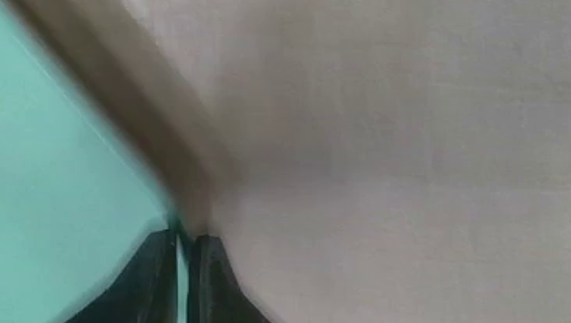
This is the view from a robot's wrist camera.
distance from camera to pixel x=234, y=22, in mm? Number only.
137

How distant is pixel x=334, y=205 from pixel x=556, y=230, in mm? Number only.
50

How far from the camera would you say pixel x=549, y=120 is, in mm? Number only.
143

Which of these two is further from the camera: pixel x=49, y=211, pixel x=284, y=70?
pixel x=49, y=211

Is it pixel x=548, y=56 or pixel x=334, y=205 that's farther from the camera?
pixel x=334, y=205

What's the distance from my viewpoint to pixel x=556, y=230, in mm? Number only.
158

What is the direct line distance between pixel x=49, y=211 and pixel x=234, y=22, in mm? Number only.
70

